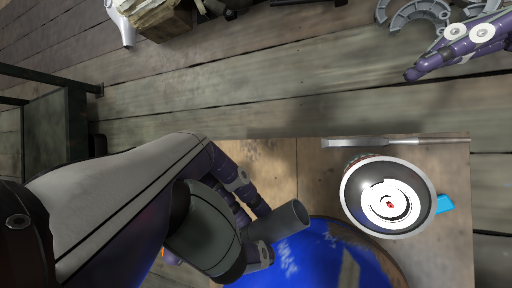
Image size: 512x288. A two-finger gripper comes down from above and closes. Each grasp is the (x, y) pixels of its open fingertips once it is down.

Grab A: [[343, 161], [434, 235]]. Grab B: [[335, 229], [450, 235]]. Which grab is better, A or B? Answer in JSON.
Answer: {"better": "A", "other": "slips"}

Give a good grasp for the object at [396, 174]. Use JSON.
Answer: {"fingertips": [[336, 219], [439, 168]]}

